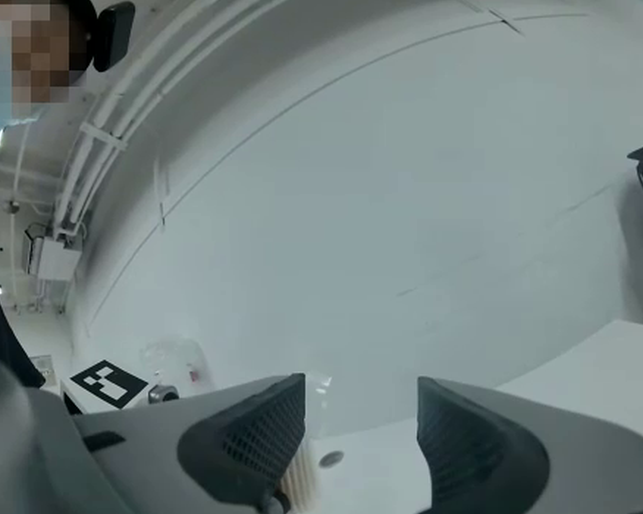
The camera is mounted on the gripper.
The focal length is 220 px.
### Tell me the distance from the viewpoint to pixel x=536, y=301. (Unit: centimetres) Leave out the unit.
53

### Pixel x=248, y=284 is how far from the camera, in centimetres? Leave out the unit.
104

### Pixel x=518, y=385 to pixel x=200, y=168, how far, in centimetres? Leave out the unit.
179

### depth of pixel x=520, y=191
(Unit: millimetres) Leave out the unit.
592

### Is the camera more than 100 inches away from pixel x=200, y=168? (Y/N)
N

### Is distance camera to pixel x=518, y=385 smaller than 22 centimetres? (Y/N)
N

